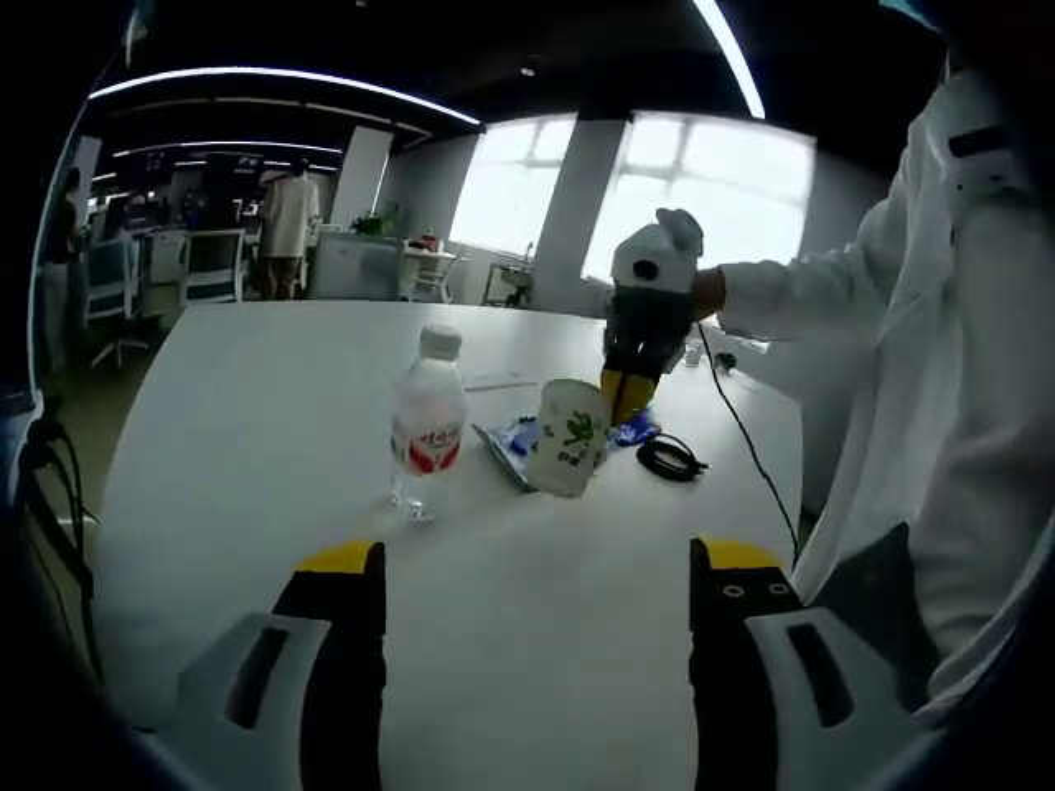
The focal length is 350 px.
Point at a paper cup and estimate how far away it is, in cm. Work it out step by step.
Position in the image: (566, 457)
Edge pixels: (558, 494), (581, 381)
Apparent size = √((581 - 558)² + (494 - 381)²) = 115 px
Actual size ≈ 9.0 cm
Depth = focal length · actual size / apparent size = 350 · 9.0 / 115 = 27.4 cm
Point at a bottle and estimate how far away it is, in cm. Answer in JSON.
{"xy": [431, 394], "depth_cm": 24.8}
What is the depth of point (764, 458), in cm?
66.1
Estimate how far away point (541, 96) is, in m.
2.979
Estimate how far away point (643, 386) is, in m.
0.286
